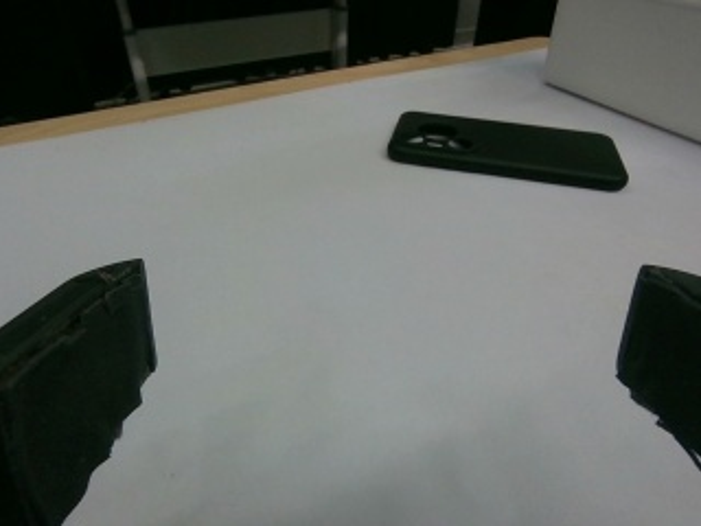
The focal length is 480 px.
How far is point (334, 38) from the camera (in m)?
1.797
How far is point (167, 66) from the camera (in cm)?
160.7
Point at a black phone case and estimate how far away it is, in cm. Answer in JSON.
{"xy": [555, 156], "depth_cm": 33.5}
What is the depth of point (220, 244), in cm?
26.6
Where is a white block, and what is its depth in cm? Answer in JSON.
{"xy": [695, 64], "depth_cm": 35.7}
